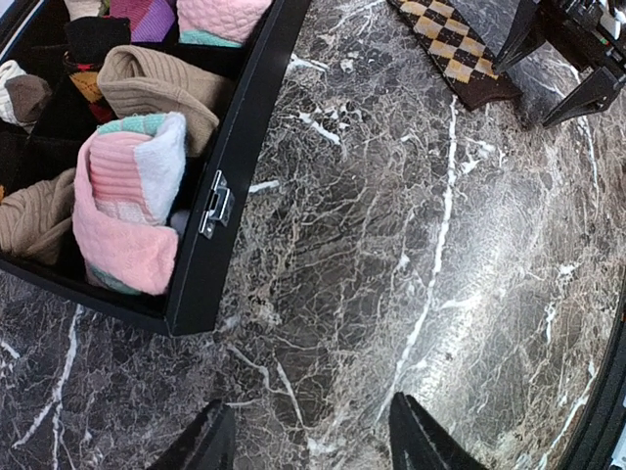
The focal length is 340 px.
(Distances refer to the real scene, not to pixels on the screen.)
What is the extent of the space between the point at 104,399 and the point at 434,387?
0.765 feet

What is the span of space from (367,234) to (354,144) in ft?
0.23

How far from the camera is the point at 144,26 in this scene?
0.20 meters

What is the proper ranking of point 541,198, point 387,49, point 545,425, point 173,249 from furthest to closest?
point 387,49, point 541,198, point 545,425, point 173,249

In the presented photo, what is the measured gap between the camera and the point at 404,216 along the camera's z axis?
0.23 metres

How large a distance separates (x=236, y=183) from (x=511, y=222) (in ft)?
0.67

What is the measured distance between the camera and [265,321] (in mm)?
209

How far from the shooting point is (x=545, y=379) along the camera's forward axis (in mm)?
200

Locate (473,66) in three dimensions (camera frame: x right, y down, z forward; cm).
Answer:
(15.8, -15.9, 25.9)

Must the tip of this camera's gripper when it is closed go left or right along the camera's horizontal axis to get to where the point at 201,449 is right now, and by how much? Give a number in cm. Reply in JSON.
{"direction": "left", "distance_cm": 2.6}

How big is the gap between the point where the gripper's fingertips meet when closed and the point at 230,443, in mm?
28

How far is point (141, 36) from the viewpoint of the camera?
201 mm

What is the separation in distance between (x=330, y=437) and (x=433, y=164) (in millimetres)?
207

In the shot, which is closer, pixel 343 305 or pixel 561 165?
pixel 343 305

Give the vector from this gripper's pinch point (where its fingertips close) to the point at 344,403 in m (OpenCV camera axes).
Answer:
(0.023, 0.054, 0.105)

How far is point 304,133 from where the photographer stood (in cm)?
24.1

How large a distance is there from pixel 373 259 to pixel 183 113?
147 millimetres

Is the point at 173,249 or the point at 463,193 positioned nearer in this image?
the point at 173,249

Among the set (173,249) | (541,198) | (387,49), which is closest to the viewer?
(173,249)

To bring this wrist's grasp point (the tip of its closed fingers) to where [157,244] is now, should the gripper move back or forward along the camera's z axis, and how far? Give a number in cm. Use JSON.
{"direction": "forward", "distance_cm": 5.3}

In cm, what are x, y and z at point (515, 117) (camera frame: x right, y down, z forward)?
(19.3, -10.9, 25.3)

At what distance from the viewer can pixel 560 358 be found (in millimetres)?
203

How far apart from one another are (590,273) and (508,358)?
117 millimetres

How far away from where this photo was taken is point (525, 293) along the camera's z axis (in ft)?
0.71

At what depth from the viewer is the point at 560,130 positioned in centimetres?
25.2

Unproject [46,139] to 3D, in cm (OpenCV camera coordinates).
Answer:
(-18.0, -6.7, 17.9)

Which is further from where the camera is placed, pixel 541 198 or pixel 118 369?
pixel 541 198
